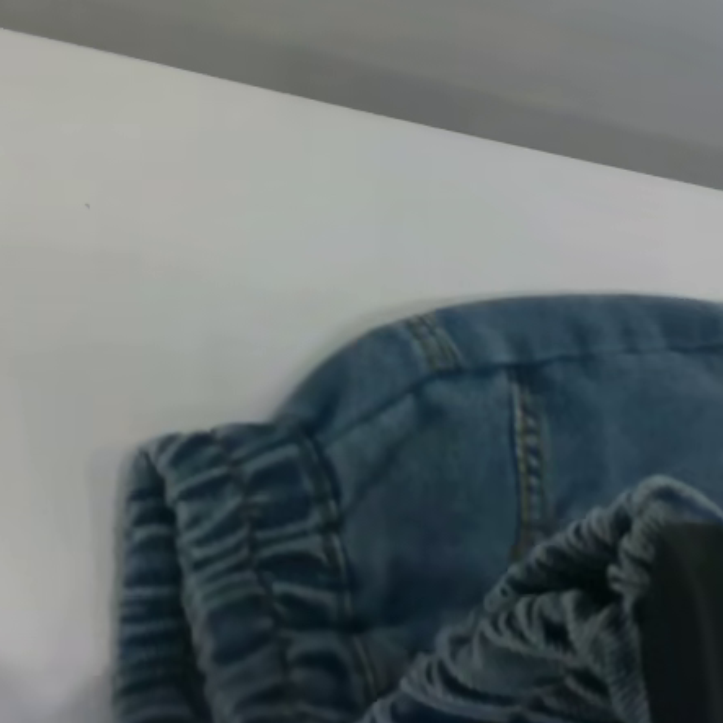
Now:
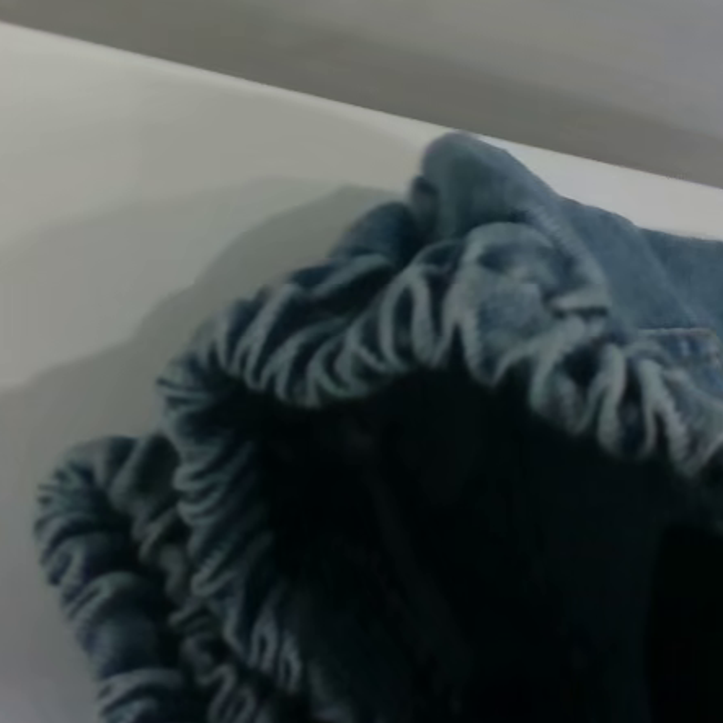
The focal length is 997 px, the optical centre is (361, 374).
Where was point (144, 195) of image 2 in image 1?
[387, 203]
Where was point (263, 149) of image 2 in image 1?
[467, 177]
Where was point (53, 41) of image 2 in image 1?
[337, 110]
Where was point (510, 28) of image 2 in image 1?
[674, 94]
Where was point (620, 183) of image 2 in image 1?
out of view
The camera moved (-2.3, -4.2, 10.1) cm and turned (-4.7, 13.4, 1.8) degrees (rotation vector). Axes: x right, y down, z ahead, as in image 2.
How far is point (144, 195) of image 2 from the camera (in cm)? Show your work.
Same point in image 1: (387, 203)
Lens distortion: small
With the camera's turn undone = (387, 203) rotated by (4.7, -13.4, -1.8) degrees = (142, 115)
Shift in y = 115 − 195 = -80 px
Pixels from centre = 115 − 374 = -259 px
Depth = (focal length × move down − pixels from centre × move ahead) / shift = (997 × (-4.2) − (-259) × 10.1) / (-80) = (-4187.4 − (-2615.9)) / (-80) = -1571.5 / (-80) = 19.6 cm
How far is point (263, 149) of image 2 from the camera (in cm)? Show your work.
Same point in image 1: (467, 177)
Lens distortion: small
With the camera's turn undone = (467, 177) rotated by (4.7, -13.4, -1.8) degrees = (225, 90)
Shift in y = 90 − 149 = -59 px
Pixels from centre = 90 − 374 = -284 px
Depth = (focal length × move down − pixels from centre × move ahead) / shift = (997 × (-4.2) − (-284) × 10.1) / (-59) = (-4187.4 − (-2868.4)) / (-59) = -1319 / (-59) = 22.4 cm
